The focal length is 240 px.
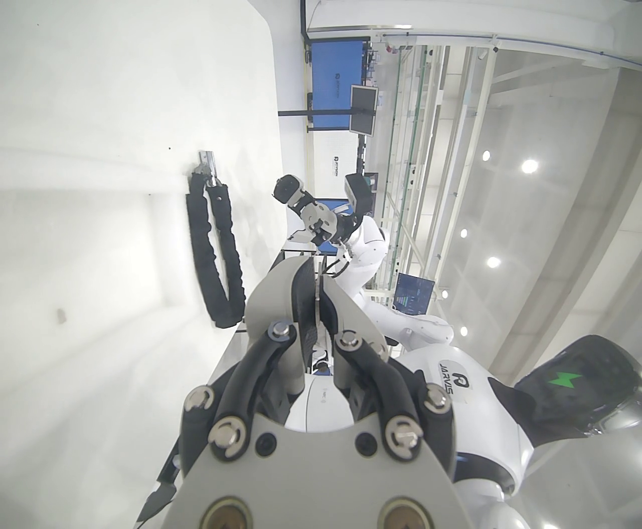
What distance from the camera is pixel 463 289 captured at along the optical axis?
5.134m

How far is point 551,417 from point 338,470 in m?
0.641

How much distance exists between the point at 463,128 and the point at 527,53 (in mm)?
1365

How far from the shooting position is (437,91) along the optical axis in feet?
13.832

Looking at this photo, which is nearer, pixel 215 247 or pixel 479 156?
pixel 215 247

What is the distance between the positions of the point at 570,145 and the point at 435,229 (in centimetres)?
237.8

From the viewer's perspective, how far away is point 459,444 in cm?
39.7

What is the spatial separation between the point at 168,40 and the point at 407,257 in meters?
6.143

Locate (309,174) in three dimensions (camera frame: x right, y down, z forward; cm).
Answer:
(-10.3, -200.6, 482.2)

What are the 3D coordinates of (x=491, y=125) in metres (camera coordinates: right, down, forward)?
(3.188, -2.681, 4.120)

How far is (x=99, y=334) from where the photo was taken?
0.647 ft

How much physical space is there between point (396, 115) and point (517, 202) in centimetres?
274.8

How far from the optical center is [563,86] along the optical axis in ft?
9.821

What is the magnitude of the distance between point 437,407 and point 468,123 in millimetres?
5491

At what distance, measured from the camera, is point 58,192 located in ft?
0.537

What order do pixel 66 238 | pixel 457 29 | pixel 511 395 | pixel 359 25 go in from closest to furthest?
pixel 66 238 → pixel 511 395 → pixel 457 29 → pixel 359 25

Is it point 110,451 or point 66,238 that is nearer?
point 66,238

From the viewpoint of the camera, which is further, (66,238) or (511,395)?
(511,395)

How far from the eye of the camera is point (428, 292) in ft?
13.286

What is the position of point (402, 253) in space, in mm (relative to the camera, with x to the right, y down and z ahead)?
(2175, -489, 5978)

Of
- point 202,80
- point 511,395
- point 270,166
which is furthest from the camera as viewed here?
point 270,166

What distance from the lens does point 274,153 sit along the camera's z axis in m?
0.696

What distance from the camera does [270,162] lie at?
665 mm
